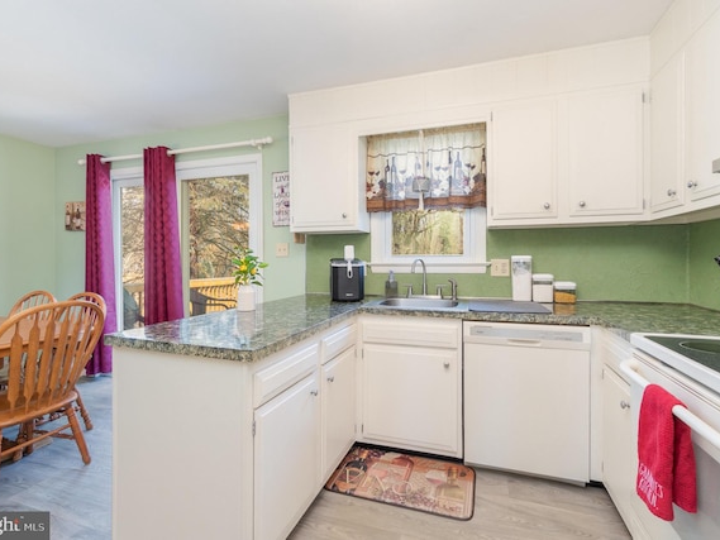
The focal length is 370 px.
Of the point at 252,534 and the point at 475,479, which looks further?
the point at 475,479

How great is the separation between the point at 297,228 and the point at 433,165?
1.04m

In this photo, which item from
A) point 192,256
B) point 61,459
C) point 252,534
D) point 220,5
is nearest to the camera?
point 252,534

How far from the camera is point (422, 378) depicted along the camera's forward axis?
2015 millimetres

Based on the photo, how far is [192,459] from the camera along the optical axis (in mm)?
1254

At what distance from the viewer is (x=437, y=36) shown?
76.9 inches

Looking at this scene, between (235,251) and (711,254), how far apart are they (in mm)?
3267

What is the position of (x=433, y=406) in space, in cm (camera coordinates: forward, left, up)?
(201, -41, -75)

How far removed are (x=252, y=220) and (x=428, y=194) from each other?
157 centimetres

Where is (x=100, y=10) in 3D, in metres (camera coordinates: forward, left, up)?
(1.77, 1.24, 1.24)

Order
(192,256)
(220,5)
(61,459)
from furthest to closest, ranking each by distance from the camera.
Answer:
(192,256) → (61,459) → (220,5)

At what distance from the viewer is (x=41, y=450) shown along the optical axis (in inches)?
89.2

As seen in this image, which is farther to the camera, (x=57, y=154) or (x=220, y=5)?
(x=57, y=154)

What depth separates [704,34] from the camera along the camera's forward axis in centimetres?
146

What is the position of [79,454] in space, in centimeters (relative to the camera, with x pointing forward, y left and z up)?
(222, 168, -110)

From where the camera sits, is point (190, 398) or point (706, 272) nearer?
point (190, 398)

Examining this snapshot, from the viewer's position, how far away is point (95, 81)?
2.47m

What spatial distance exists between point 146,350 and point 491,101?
2.21 m

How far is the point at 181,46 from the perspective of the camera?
207 centimetres

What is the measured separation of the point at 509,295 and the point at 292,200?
1.63 m

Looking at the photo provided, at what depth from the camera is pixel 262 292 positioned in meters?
3.13

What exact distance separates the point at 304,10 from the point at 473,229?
5.31 ft

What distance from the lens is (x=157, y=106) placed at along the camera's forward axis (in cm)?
287
